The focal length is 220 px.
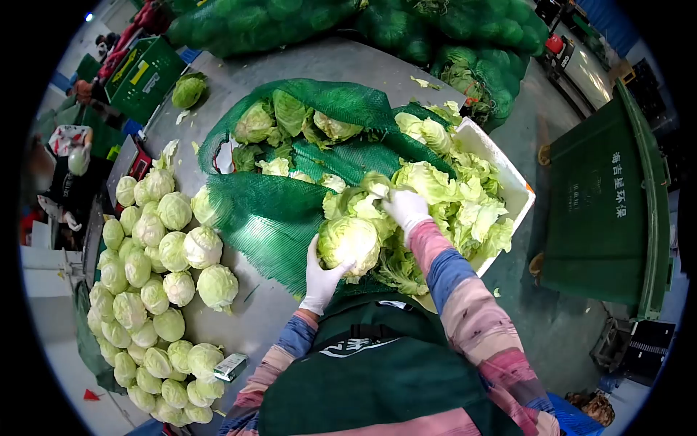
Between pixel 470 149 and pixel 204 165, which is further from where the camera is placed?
pixel 470 149

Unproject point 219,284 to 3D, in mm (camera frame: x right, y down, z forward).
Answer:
(-359, 164, 481)

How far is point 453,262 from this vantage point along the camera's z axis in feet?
1.162

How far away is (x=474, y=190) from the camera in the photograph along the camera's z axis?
1.989 feet

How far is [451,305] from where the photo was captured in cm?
32.2

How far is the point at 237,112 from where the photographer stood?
0.512m

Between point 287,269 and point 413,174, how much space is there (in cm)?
40.1

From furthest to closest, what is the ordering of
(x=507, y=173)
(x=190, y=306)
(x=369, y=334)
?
(x=507, y=173), (x=190, y=306), (x=369, y=334)

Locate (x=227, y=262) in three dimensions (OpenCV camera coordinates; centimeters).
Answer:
(-39.9, 12.5, 59.3)

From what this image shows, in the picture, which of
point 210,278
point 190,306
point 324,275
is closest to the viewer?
point 324,275

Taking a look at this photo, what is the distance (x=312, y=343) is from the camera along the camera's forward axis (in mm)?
374

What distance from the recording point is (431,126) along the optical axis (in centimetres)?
55.7

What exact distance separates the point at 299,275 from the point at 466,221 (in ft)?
1.486

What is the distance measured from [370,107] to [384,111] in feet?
0.118

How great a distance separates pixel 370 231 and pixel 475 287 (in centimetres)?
24.7

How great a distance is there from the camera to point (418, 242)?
0.421 metres

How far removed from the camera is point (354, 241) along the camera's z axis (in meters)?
0.447

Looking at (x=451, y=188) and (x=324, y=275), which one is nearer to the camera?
(x=324, y=275)

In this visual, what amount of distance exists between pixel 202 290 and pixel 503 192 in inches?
46.19

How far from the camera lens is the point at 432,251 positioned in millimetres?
385

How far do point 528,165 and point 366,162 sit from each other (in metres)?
1.639

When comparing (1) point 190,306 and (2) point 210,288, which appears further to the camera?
(1) point 190,306

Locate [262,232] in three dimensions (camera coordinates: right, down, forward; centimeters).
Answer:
(-22.6, 2.5, 49.8)
